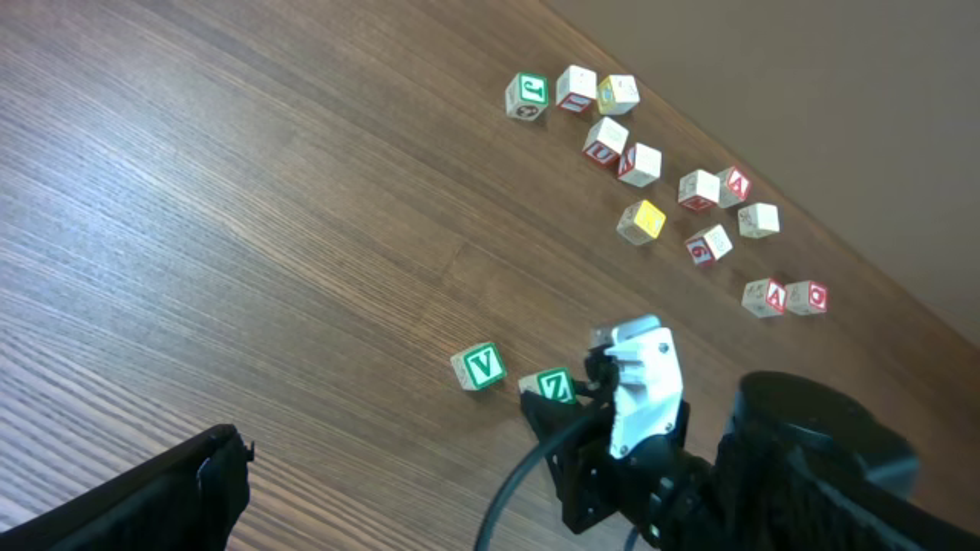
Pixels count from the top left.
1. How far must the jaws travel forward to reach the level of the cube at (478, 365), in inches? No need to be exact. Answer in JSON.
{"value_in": 10}
